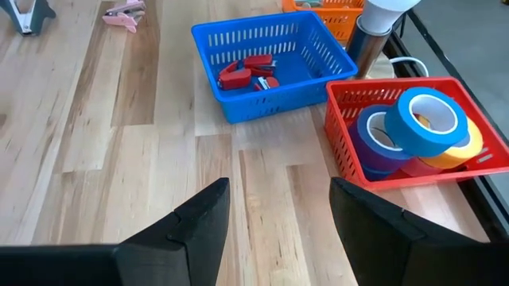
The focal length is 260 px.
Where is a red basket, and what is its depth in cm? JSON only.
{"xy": [354, 94], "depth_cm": 27.2}
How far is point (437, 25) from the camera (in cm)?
203.8
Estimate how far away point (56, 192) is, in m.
0.230
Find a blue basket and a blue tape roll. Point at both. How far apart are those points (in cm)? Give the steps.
Blue basket: pixel (289, 35), depth ≈ 33.1 cm
Blue tape roll: pixel (425, 142), depth ≈ 21.1 cm
Gap in the image plane ≈ 17.0 cm
Depth gap = 33.1 − 21.1 = 12.0 cm
Distance = √(gap in the image plane² + depth gap²) = √(17.0² + 12.0²) = 20.8 cm
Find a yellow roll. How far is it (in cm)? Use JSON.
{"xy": [465, 150], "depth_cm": 23.5}
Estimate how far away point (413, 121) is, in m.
0.215
